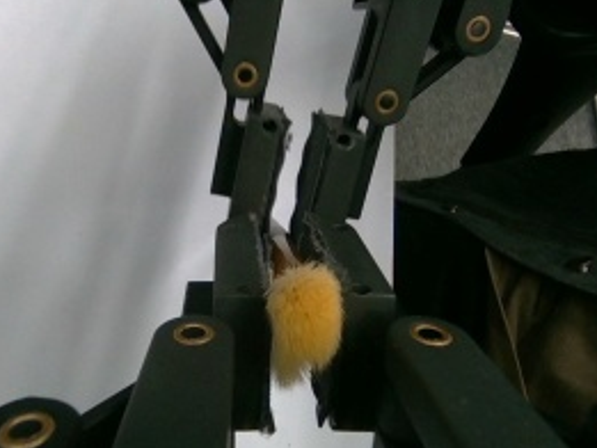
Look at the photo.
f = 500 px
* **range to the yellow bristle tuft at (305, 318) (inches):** 2.9
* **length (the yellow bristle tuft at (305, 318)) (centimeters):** 1.5
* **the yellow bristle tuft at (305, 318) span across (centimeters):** 1.0
